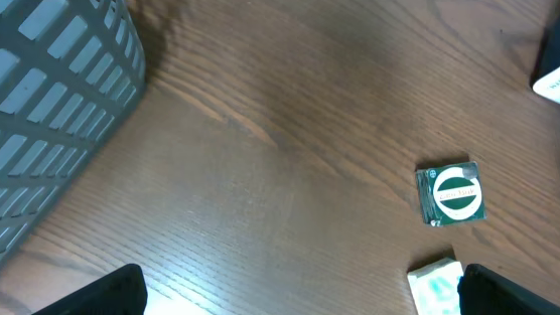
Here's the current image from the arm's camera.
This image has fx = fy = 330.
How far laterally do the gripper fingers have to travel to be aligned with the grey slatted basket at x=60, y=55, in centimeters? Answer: Roughly 12.7 cm to the left.
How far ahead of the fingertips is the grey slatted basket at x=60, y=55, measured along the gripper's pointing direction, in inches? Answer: The grey slatted basket at x=60, y=55: 4.4 in.
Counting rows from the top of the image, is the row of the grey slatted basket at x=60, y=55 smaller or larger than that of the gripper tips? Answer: The row number is smaller for the grey slatted basket at x=60, y=55.
